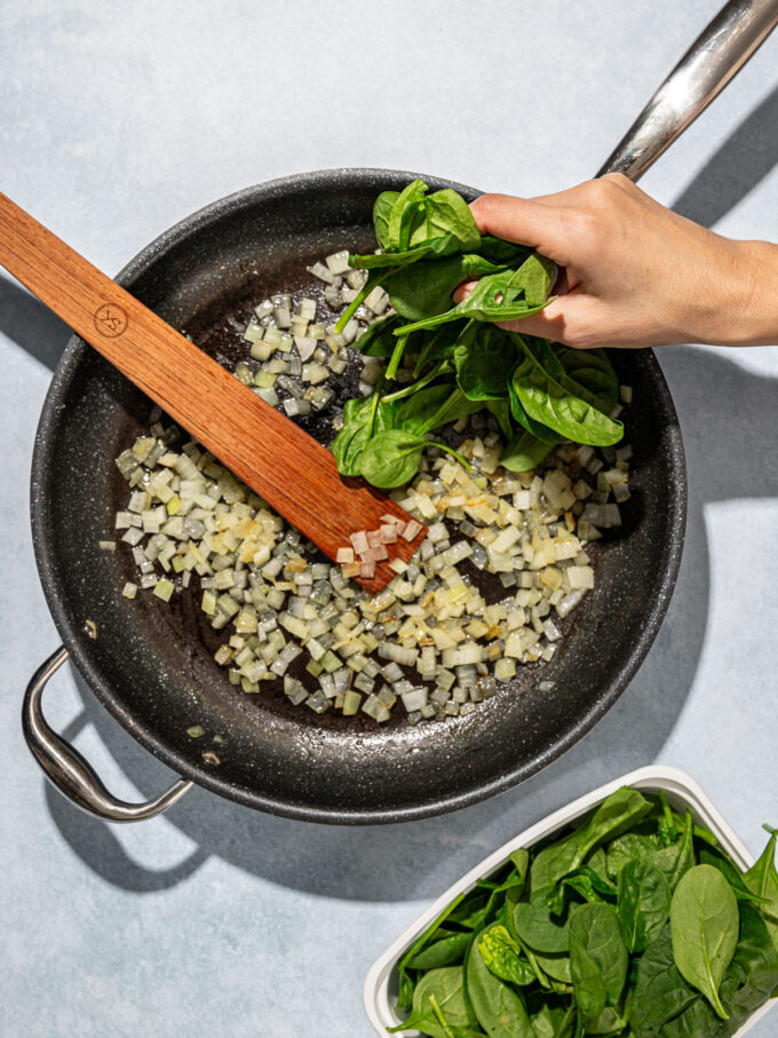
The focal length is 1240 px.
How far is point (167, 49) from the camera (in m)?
0.636
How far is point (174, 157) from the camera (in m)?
0.634
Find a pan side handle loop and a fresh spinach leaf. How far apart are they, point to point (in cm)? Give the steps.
Pan side handle loop: at (74, 765), depth ~ 58.3 cm
Fresh spinach leaf: at (704, 930), depth ~ 55.0 cm
Gap in the image plane ~ 29.5 cm
Depth gap = 58.3 - 55.0 = 3.3 cm
Distance = sqrt(gap in the image plane**2 + depth gap**2) = sqrt(29.5**2 + 3.3**2) = 29.7 cm
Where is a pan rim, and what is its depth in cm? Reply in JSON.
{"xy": [213, 776], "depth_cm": 58.2}
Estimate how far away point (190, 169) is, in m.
0.634
